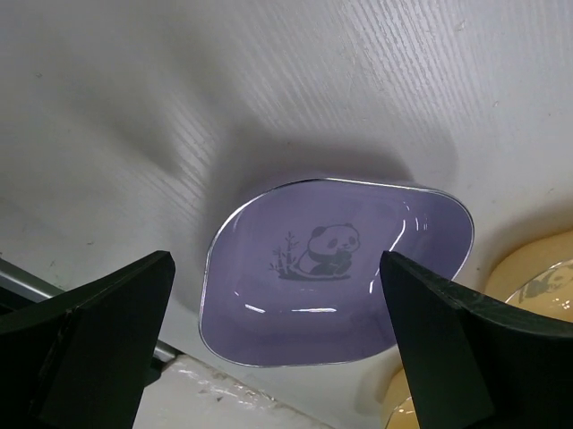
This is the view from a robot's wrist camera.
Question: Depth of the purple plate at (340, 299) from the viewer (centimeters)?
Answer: 24.9 centimeters

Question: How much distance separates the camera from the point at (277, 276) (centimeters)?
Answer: 22.6 centimeters

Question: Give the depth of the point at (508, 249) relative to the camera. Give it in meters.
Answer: 0.255 meters

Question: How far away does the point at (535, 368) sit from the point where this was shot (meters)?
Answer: 0.058 meters

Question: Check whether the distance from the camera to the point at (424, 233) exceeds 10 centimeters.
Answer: yes

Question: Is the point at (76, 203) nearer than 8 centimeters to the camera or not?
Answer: no

